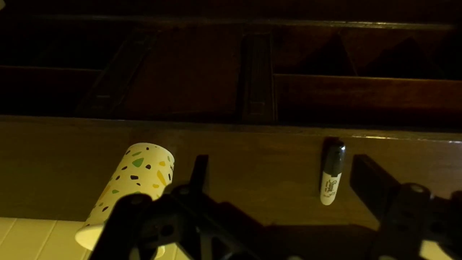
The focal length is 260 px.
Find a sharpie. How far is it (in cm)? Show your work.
Position in the image: (332, 173)
Edges: (322, 171), (341, 175)
Apparent span = √((341 - 322)² + (175 - 171)²) = 19 px
Real span ≈ 2.2 cm
Depth = focal length · real span / apparent span = 260 · 2.2 / 19 = 30.1 cm
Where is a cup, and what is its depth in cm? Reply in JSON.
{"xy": [126, 184], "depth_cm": 27.3}
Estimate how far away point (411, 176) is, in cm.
33.0
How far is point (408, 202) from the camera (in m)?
0.10
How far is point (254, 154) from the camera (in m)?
0.32
